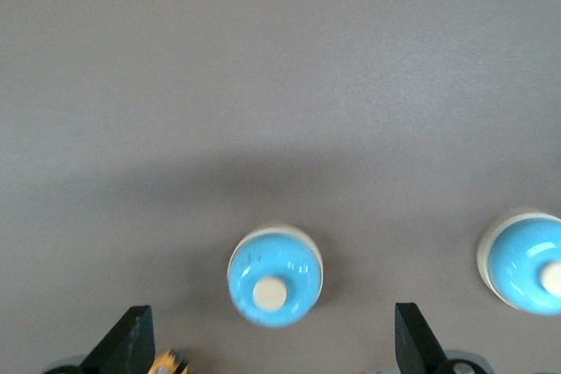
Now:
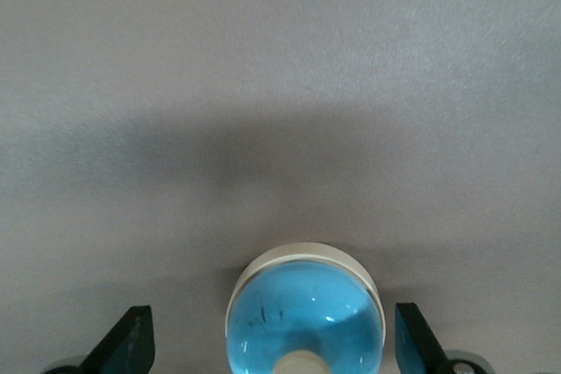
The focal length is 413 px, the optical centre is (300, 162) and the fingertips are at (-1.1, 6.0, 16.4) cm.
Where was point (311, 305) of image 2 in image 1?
[277, 255]
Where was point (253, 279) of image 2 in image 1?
[245, 243]
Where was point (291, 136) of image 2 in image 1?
[276, 162]
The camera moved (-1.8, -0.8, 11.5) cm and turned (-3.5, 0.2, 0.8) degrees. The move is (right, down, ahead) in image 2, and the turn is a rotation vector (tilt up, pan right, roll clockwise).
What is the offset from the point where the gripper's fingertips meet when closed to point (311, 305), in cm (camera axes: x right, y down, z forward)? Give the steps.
Match in image 1: (277, 255)
Lens distortion: small
Without the rotation = (277, 255) rotated by (3.5, -0.2, -0.8) degrees = (277, 229)
Shift in y = 229 − 305 = -76 px
Pixels from centre = 229 − 162 = 67 px
Depth = (focal length × move down − pixels from centre × move ahead) / shift = (413 × (-0.8) − 67 × 11.5) / (-76) = (-330.4 − 770.5) / (-76) = -1100.9 / (-76) = 14.5 cm
Right of the camera = (x − centre x) × depth / focal length = (311 − 300) × 14.5 / 413 = 0.4 cm
Down from the camera = (y − centre y) × depth / focal length = (305 − 162) × 14.5 / 413 = 5.0 cm
Offset = (right, down, depth) − fingertips = (0.4, 5.0, 14.5) − (-1.1, 6.0, 16.4) = (1.5, -1.0, -1.9) cm
Between the fingers? maybe
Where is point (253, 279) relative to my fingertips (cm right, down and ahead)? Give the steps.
Match in image 1: (245, 243)
Lens distortion: small
Without the rotation = (245, 243) rotated by (3.5, -0.2, -0.8) degrees = (245, 218)
Shift in y = 218 − 279 = -61 px
Pixels from centre = 218 − 162 = 56 px
Depth = (focal length × move down − pixels from centre × move ahead) / shift = (413 × (-0.8) − 56 × 11.5) / (-61) = (-330.4 − 644) / (-61) = -974.4 / (-61) = 16.0 cm
Right of the camera = (x − centre x) × depth / focal length = (253 − 300) × 16.0 / 413 = -1.8 cm
Down from the camera = (y − centre y) × depth / focal length = (279 − 162) × 16.0 / 413 = 4.5 cm
Offset = (right, down, depth) − fingertips = (-1.8, 4.5, 16.0) − (-1.1, 6.0, 16.4) = (-0.7, -1.5, -0.4) cm
Between the fingers? maybe
